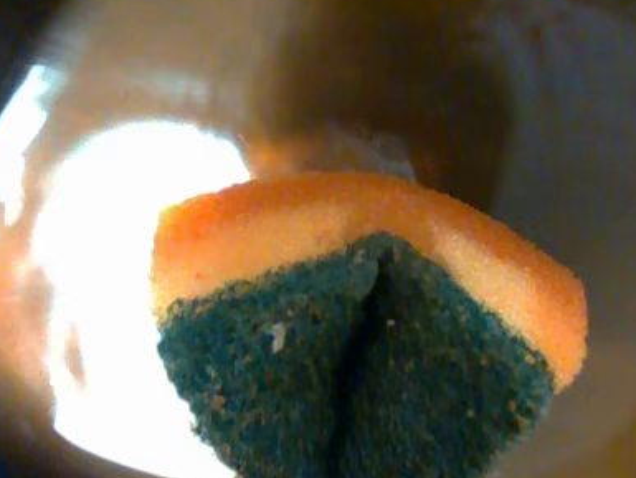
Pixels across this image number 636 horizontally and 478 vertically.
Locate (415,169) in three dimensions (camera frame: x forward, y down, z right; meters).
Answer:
(0.114, -0.015, 0.021)

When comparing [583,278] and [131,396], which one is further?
[131,396]

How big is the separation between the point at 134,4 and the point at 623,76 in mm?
96

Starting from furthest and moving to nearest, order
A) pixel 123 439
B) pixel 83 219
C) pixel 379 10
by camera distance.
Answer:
pixel 123 439 → pixel 83 219 → pixel 379 10

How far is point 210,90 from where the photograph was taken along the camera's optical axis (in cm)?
11.0

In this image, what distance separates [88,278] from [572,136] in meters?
0.113

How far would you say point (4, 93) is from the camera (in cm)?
11.3

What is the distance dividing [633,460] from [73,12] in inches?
6.67

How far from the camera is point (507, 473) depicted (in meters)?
0.144

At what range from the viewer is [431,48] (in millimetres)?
104

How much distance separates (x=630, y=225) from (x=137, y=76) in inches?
4.30

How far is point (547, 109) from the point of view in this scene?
107mm

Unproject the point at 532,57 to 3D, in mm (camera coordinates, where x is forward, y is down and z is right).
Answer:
(103, -35, 42)

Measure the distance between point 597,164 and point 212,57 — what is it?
0.082m

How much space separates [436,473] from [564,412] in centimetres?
9.1

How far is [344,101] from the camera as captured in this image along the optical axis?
0.109 metres

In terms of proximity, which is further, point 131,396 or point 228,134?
point 131,396

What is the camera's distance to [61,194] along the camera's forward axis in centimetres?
12.1

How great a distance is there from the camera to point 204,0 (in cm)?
10.3

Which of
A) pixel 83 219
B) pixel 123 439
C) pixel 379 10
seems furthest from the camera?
pixel 123 439

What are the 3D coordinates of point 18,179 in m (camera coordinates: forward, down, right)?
(0.120, -0.013, -0.066)

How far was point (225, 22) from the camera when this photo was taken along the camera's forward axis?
4.12 inches

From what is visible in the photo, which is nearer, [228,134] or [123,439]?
[228,134]
